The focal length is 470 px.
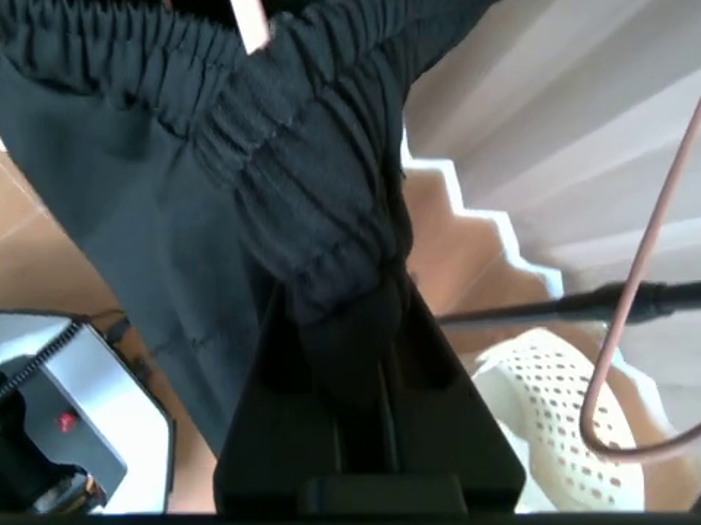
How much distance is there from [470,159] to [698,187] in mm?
521

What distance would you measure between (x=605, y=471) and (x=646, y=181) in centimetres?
60.3

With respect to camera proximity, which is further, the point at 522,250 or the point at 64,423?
the point at 522,250

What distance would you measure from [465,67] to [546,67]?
0.621ft

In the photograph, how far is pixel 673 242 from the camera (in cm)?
100.6

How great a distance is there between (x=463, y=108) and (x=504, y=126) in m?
0.112

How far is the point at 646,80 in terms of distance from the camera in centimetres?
81.5

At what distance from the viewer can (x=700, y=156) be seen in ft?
2.761

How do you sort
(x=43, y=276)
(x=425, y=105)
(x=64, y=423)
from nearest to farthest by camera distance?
1. (x=64, y=423)
2. (x=43, y=276)
3. (x=425, y=105)

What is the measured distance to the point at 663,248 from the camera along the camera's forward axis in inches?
40.35

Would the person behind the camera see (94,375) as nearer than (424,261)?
Yes

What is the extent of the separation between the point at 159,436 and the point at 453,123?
3.284 ft

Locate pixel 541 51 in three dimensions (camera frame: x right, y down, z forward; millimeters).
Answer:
(358, -399, 925)

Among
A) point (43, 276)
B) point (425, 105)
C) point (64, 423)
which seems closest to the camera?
point (64, 423)

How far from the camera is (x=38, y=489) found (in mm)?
720

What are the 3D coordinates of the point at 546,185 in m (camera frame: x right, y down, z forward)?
(0.462, -0.181, 1.162)

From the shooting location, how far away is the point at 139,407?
0.773 m

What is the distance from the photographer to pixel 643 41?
0.781 m

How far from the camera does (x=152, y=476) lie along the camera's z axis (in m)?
0.753

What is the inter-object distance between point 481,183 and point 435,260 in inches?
9.53

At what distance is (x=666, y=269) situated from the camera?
106.6cm

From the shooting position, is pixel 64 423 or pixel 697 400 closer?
pixel 64 423

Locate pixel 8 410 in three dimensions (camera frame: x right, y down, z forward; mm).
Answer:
(-571, 248, 723)
